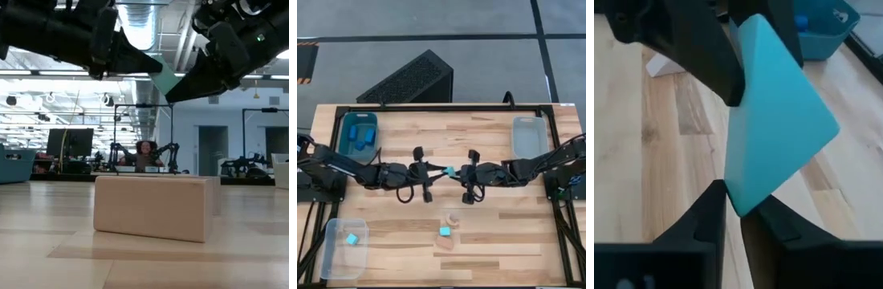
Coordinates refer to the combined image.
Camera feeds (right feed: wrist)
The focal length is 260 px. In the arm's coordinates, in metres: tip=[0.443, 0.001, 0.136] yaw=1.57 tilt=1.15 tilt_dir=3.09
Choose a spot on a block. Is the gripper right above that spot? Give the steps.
Block: at (769, 120)
Spot straight below the gripper: (732, 188)
Gap right in the image: about 0.004 m
Gap up in the image: about 0.000 m
Image right, in the arm's axes = (cos(yaw), sin(yaw)) = (cos(1.57), sin(1.57)) = (0.001, 1.000)
Image up, in the arm's axes = (-sin(yaw), cos(yaw)) = (-1.000, 0.001)
Move = gap right * image right + gap up * image up = 0.004 * (0.001, 1.000) + 0.000 * (-1.000, 0.001) = (0.000, 0.004) m
New position = tip + move = (0.443, 0.001) + (0.000, 0.004) = (0.443, 0.005) m
Distance to move = sqrt(0.000^2 + 0.004^2) = 0.004 m
Lined up (within 0.02 m)? 0.004 < 0.02, so yes
